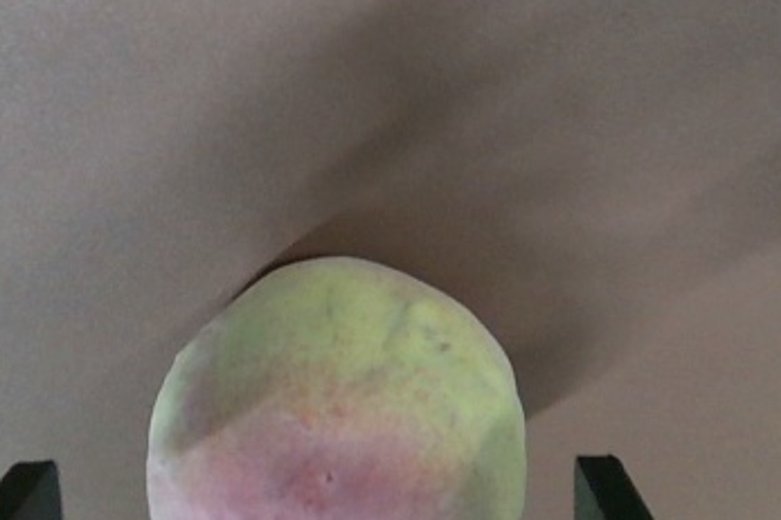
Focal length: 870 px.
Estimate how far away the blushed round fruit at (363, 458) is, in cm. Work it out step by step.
Actual size: about 7.4 cm
Edge pixels: (149, 458), (525, 458)
Size in the image = 525 - 149 = 376 px
Distance = focal length * actual size / size in the image = 870 * 7.4 / 376 = 17.1 cm
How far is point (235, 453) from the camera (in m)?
0.159
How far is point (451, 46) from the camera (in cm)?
17.7
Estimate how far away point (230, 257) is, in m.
0.197
